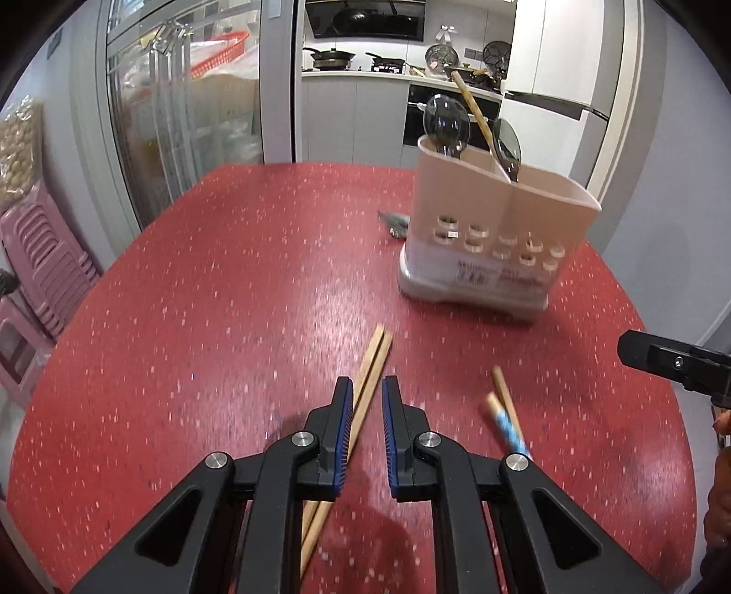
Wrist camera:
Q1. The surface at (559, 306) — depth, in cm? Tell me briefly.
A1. Approximately 26.9 cm.

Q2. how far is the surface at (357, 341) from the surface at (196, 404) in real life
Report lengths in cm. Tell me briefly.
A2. About 13.6 cm.

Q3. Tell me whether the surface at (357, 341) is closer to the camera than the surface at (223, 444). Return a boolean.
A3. False

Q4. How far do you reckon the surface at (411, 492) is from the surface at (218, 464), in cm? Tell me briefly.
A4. Approximately 5.5 cm.

